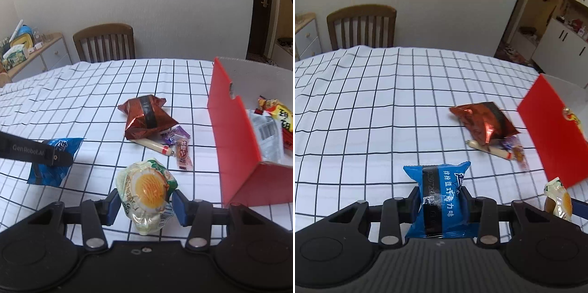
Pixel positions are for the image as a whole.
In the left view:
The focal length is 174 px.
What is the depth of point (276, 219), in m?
0.178
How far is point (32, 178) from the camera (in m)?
0.182
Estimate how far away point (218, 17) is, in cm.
77.6
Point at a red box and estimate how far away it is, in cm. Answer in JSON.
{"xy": [232, 138], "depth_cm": 18.4}
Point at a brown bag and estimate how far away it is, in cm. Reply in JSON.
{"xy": [146, 117], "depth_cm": 24.4}
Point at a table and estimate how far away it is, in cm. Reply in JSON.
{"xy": [81, 110], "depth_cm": 35.0}
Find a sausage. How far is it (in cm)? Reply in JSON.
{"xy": [154, 146], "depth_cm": 26.1}
